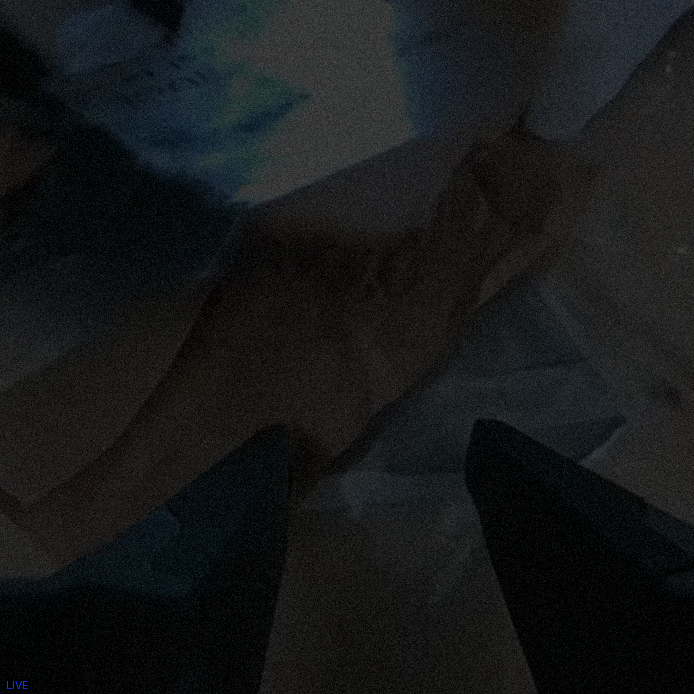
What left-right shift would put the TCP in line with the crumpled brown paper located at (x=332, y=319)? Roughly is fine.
Left 0.01 metres
